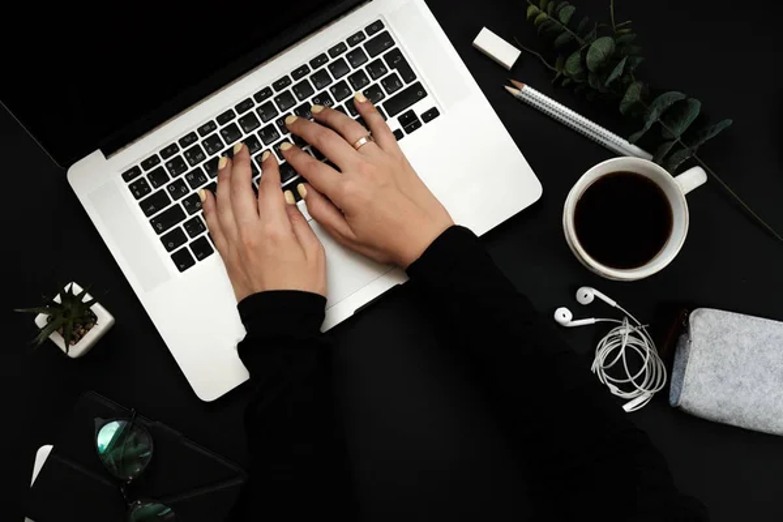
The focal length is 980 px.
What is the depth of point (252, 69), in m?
0.883
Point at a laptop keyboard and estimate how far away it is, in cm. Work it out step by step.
Pixel: (269, 132)
Endpoints: (141, 210), (399, 54)
Size in the image = sqrt((399 - 141)^2 + (210 - 54)^2) = 301 px
Physical size: about 27.1 cm
Distance from the camera = focal length * physical size / size in the image = 980 * 27.1 / 301 = 88.2 cm
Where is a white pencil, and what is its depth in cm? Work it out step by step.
Pixel: (576, 120)
Endpoints: (506, 86), (651, 158)
Size in the image = sqrt((651 - 506)^2 + (158 - 86)^2) = 162 px
Physical size: about 15.0 cm
Distance from the camera = focal length * physical size / size in the image = 980 * 15.0 / 162 = 90.7 cm
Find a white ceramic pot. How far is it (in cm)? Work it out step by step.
Pixel: (89, 336)
Endpoints: (51, 339), (111, 315)
Size in the image = sqrt((111 - 51)^2 + (339 - 315)^2) = 65 px
Physical size: about 5.9 cm
Distance from the camera = focal length * physical size / size in the image = 980 * 5.9 / 65 = 89.0 cm
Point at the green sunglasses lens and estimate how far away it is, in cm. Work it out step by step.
Pixel: (124, 449)
Endpoints: (107, 423), (140, 473)
Size in the image = sqrt((140 - 107)^2 + (473 - 423)^2) = 60 px
Physical size: about 5.2 cm
Distance from the camera = focal length * physical size / size in the image = 980 * 5.2 / 60 = 84.9 cm
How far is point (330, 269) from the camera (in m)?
0.887
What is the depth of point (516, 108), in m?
0.928
